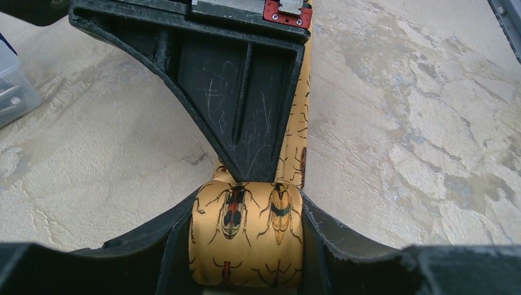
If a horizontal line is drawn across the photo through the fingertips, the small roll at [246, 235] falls below it.
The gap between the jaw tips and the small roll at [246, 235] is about 5.0 cm.
